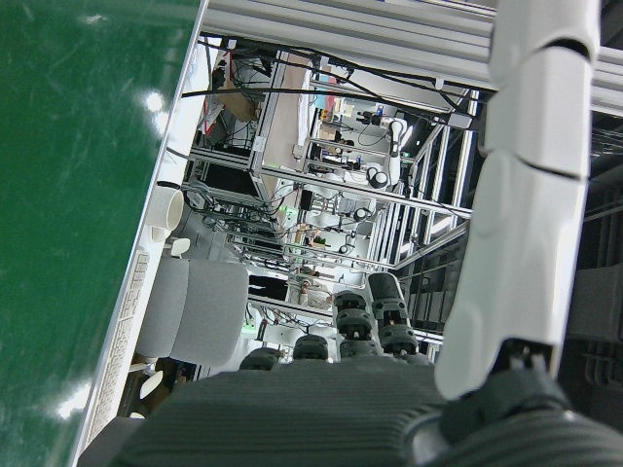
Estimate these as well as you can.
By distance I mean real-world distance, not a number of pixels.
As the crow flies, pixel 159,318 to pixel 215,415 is 176.4 cm.
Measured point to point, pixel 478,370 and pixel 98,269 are 23.6 cm apart.
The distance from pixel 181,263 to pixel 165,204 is 91.5 cm.
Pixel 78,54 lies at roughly 19.3 cm from the camera.
